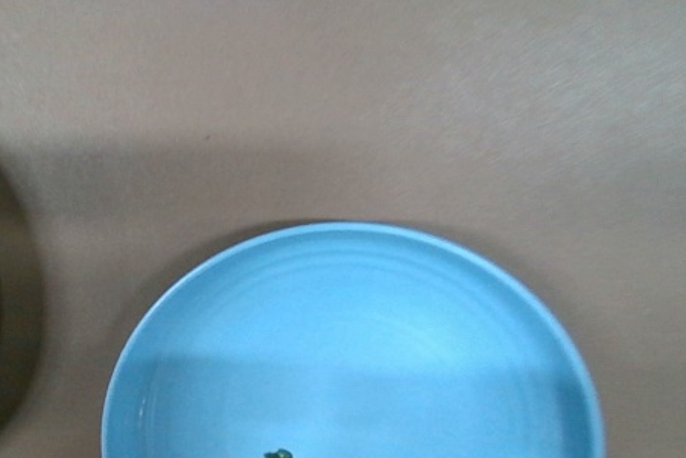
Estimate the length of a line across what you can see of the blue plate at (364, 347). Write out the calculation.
Actual size ≈ 18.1 cm
Opposite edges: (133, 333), (603, 439)
Size in the image = sqrt((603 - 133)^2 + (439 - 333)^2) = 482 px
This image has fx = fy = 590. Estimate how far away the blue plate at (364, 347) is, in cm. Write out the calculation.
Distance = focal length * actual size / size in the image = 590 * 18.1 / 482 = 22.2 cm
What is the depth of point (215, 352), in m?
0.236
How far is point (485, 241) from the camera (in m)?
0.231
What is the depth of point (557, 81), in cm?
21.6
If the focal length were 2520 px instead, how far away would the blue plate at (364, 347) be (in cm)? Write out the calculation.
Distance = focal length * actual size / size in the image = 2520 * 18.1 / 482 = 94.6 cm
